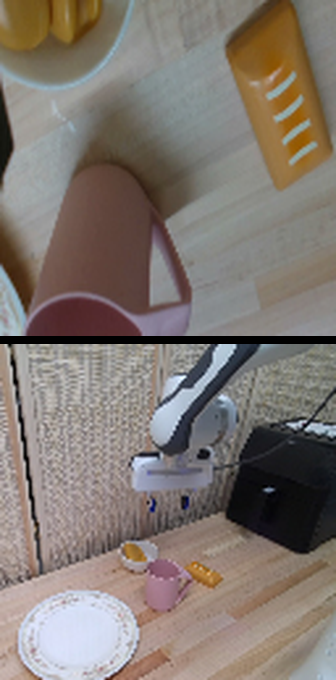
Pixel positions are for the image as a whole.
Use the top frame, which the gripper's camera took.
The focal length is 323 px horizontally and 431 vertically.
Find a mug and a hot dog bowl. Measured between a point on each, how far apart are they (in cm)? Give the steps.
Mug: pixel (106, 256), depth ≈ 19.2 cm
Hot dog bowl: pixel (58, 46), depth ≈ 19.8 cm
Offset across the image ≈ 9.9 cm
Depth offset = 19.8 - 19.2 = 0.6 cm
Distance = √(offset across the image² + depth offset²) = √(9.9² + 0.6²) = 9.9 cm
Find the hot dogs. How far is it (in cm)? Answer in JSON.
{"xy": [58, 19], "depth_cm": 19.2}
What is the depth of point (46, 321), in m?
0.212
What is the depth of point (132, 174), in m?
0.259
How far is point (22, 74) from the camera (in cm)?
18.3
